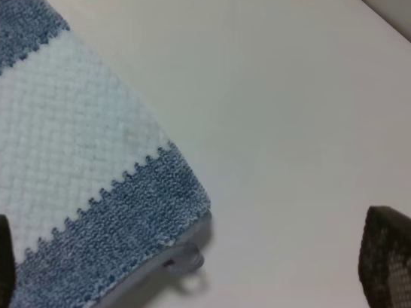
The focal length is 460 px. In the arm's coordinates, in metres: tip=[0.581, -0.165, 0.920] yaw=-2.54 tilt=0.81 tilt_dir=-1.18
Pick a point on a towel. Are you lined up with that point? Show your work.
Towel: pixel (43, 156)
Going straight down, the gripper lands at: (109, 282)
Offset right in the image ≈ -0.040 m
Offset up in the image ≈ 0.067 m
Image right, in the arm's axes = (cos(yaw), sin(yaw)) = (cos(-2.54), sin(-2.54)) = (-0.824, -0.566)
Image up, in the arm's axes = (-sin(yaw), cos(yaw)) = (0.566, -0.824)
Move = offset right × image right + offset up × image up = -0.040 × (-0.824, -0.566) + 0.067 × (0.566, -0.824) = (0.071, -0.033) m
Goal = tip + move = (0.581, -0.165) + (0.071, -0.033) = (0.652, -0.198) m
Length of the move = √(0.071² + (-0.033)²) = 0.078 m
Lined up (within 0.02 m)? 0.078 ≥ 0.02, so no
